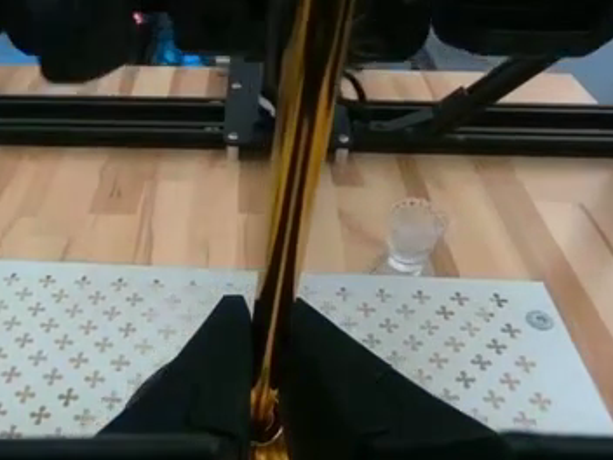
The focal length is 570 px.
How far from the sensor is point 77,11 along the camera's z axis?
7.8 centimetres

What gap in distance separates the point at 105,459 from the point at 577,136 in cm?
68.4

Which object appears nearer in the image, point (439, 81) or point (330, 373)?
point (330, 373)

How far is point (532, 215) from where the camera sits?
559 millimetres

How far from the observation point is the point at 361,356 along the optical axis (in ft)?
0.266

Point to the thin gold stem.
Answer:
[288, 171]

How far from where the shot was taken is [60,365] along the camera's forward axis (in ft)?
0.698

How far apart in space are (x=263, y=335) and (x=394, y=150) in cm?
54.0

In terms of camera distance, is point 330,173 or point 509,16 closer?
point 509,16

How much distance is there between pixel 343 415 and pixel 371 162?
547 mm

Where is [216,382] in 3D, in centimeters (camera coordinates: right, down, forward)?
(-1.1, 1.9, 7.0)

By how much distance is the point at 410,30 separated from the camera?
120 mm

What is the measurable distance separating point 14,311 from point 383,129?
1.464ft

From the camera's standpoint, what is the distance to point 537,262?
0.510 meters

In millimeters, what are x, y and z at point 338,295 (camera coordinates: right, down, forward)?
(13, 29, 257)

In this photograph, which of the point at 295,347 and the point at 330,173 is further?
the point at 330,173

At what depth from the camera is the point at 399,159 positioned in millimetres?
612

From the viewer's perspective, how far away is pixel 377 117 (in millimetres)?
643
